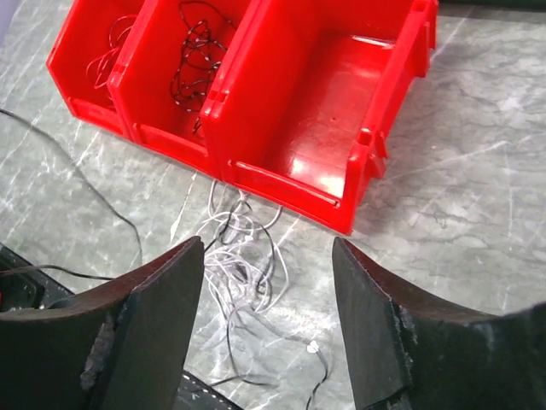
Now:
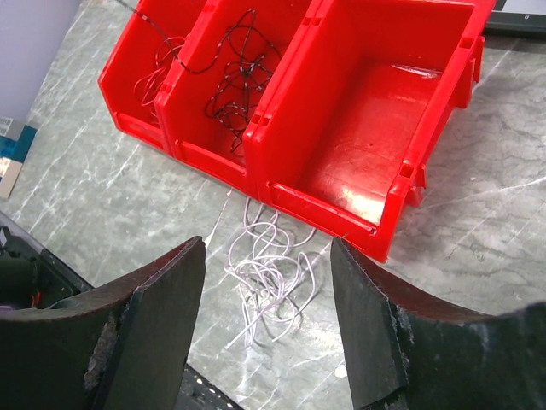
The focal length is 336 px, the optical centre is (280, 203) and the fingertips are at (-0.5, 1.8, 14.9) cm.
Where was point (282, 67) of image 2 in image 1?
[236, 40]
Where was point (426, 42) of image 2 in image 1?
[382, 10]
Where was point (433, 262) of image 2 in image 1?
[399, 232]
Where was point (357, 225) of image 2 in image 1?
[321, 199]
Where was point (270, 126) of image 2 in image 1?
[228, 102]
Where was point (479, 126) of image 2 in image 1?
[439, 95]
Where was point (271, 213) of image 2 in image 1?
[236, 194]
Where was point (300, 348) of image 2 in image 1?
[272, 327]
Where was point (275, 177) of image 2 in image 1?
[237, 155]
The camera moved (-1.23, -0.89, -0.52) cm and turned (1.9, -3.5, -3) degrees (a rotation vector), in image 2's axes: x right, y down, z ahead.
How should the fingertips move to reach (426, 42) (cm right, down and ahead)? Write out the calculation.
In image 1: (382, 10)
Lens distortion: small
Corrected for the turn = (382, 10) rotated by (-1.9, 3.5, 3) degrees = (413, 27)
Parallax in y = 27 - 42 = -15 px
Pixels from centre = 27 - 203 = -176 px
Depth = (focal length * move down - pixels from centre * move ahead) / parallax = (336 * (-0.89) - (-176) * (-0.52)) / (-15) = (-299.04 - 91.52) / (-15) = -390.56 / (-15) = 26.0 cm
Right of the camera ~ 11.4 cm
Down from the camera ~ -12.6 cm
From the fingertips = (right, down, depth) - fingertips = (11.4, -12.6, 26.0) - (-0.5, 1.8, 14.9) = (11.9, -14.4, 11.1) cm
Between the fingers? no
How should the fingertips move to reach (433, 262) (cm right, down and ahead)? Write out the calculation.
In image 1: (399, 232)
Lens distortion: small, but the point shifts too little to triangulate reliably
Estimated depth ~ 25.2 cm
Right of the camera = (x - centre x) * depth / focal length = (433 - 280) * 25.2 / 336 = 11.5 cm
Down from the camera = (y - centre y) * depth / focal length = (262 - 203) * 25.2 / 336 = 4.4 cm
From the fingertips = (right, down, depth) - fingertips = (11.5, 4.4, 25.2) - (-0.5, 1.8, 14.9) = (12.0, 2.6, 10.3) cm
Between the fingers? no
